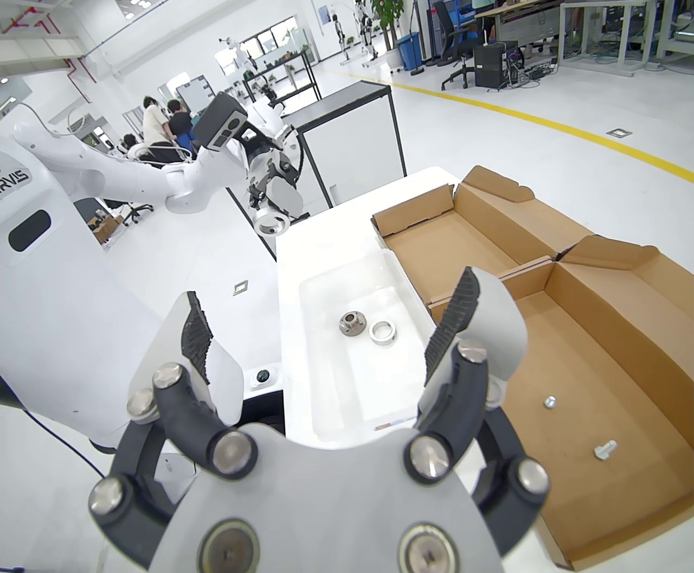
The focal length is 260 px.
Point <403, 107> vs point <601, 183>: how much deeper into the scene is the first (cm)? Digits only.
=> 213
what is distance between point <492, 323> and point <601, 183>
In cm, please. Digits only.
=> 213
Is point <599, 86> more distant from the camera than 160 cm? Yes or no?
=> Yes.
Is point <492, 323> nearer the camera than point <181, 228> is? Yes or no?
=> Yes.
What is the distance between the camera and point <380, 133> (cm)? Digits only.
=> 103
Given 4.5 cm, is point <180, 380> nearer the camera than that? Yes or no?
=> No.
